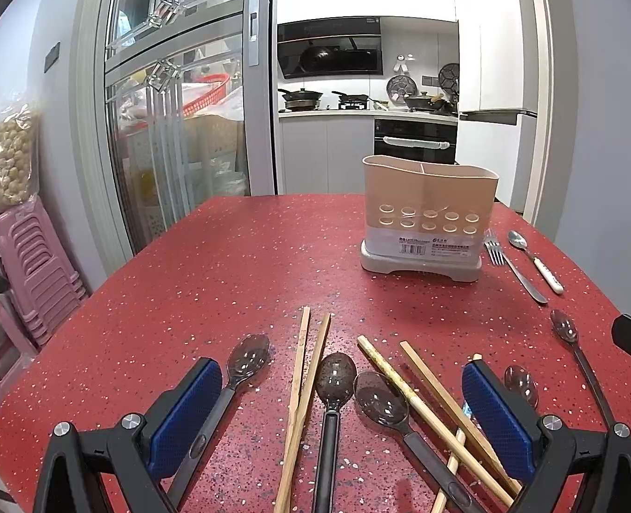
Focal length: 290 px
<question>depth of the surface at <541, 337>
Reply in plain English.</question>
<answer>The surface at <541, 337> has a depth from the camera of 8.5 in.</answer>
<question>Determine the distance from the surface at <239, 52> to the beige utensil holder @ <428, 220>. Reply in plain English.</question>
<answer>distance from the surface at <239, 52> to the beige utensil holder @ <428, 220> is roughly 25.1 in</answer>
<question>Find a red table and give the pixel.</question>
<answer><226, 276></answer>
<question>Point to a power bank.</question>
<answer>This image doesn't seem to have a power bank in it.</answer>
